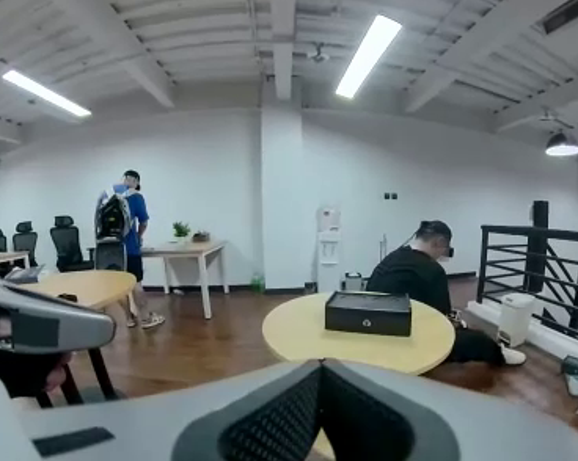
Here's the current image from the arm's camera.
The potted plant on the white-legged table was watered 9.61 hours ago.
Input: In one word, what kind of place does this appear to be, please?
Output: Office
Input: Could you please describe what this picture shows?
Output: Two people are in a white-walled room with a dark floor, one standing with a backpack and the other low down near a round table, with parts of a gripper in the foreground.
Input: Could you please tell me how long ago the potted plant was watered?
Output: The potted plant was watered 9.61 hours ago.
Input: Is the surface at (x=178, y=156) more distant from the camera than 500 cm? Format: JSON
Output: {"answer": false}
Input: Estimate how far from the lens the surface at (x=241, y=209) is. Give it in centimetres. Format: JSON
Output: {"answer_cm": 329}
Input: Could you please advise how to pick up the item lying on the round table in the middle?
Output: Grip it firmly by its opposite sides and lift it straight up, keeping it level.
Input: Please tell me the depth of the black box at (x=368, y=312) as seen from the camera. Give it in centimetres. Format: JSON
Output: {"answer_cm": 59}
